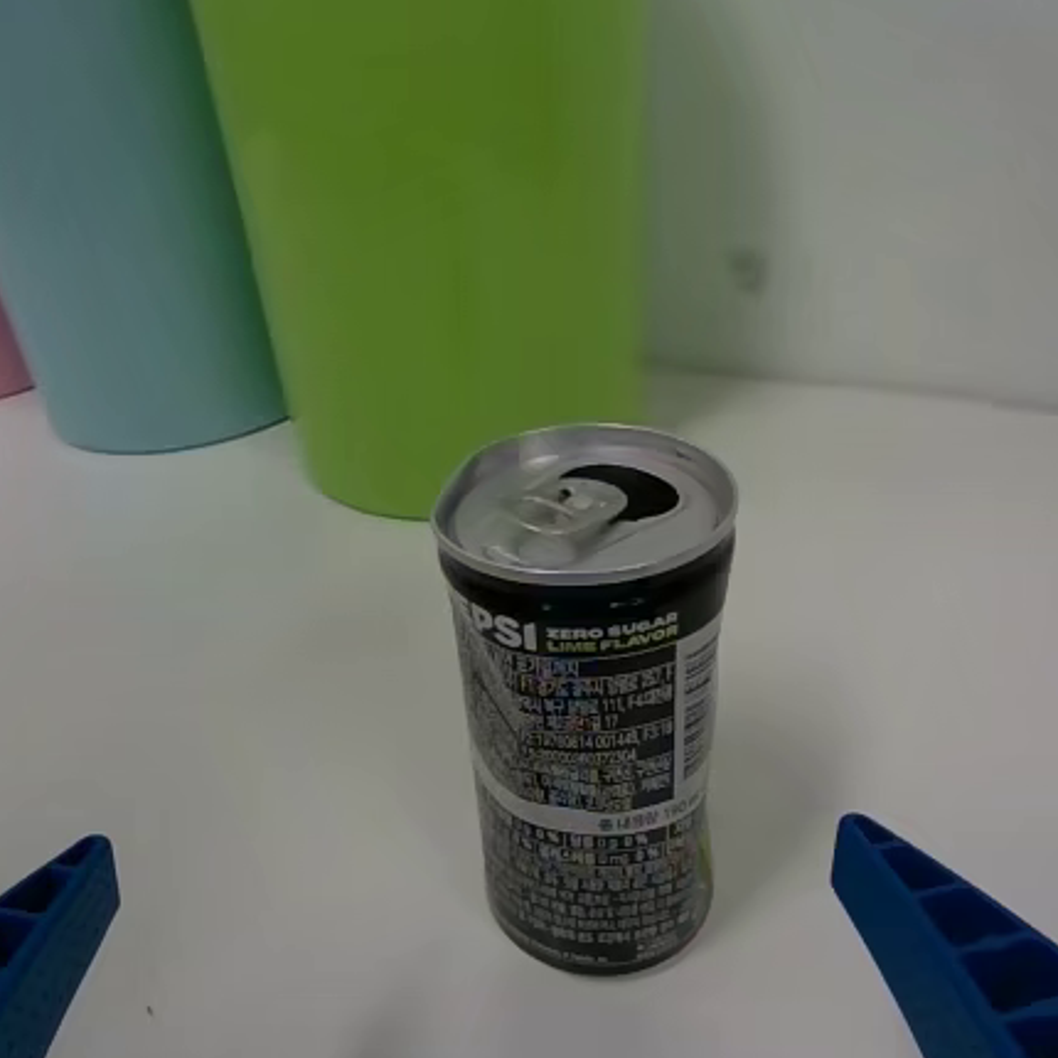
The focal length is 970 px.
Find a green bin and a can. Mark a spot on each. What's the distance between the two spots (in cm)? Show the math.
Green bin: at (429, 72), depth ~ 27.9 cm
Can: at (584, 604), depth ~ 14.8 cm
Gap across the image ~ 15.4 cm
Depth gap = 27.9 - 14.8 = 13.1 cm
Straight-line distance = sqrt(gap across the image**2 + depth gap**2) = sqrt(15.4**2 + 13.1**2) = 20.2 cm
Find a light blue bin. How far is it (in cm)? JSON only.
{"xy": [60, 57], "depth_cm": 34.7}
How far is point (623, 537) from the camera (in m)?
0.154
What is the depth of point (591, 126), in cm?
30.1
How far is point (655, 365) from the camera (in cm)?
46.7
